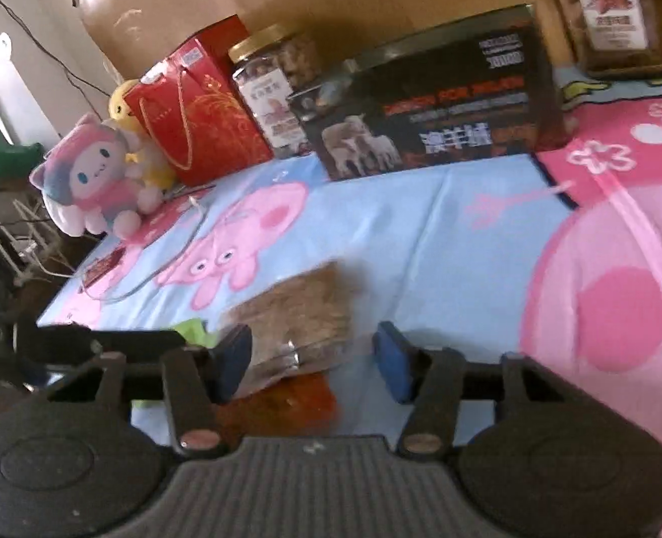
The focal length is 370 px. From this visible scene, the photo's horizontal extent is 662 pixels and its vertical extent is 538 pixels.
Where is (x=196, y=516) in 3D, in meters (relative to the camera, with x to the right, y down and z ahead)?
(-0.017, 0.033, 0.040)

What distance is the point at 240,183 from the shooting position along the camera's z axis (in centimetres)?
43.5

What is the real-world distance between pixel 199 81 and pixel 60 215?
0.928 ft

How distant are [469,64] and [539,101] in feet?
0.16

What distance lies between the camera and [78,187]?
0.45 metres

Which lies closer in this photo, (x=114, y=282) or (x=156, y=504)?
(x=156, y=504)

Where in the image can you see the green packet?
(190, 328)

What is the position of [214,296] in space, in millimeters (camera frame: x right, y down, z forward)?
(-84, 20, 262)

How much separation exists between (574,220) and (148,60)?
717 millimetres

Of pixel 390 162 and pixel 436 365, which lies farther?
pixel 390 162

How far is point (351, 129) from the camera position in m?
0.26

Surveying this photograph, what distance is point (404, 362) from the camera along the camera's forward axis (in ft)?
0.32

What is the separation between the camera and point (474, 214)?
0.19 m

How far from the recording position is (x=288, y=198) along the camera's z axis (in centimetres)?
32.9

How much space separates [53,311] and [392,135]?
556mm

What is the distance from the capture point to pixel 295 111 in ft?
0.91

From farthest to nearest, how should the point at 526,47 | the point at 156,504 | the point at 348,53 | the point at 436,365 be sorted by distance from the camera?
the point at 348,53, the point at 526,47, the point at 436,365, the point at 156,504

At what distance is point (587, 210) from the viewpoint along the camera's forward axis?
0.495ft
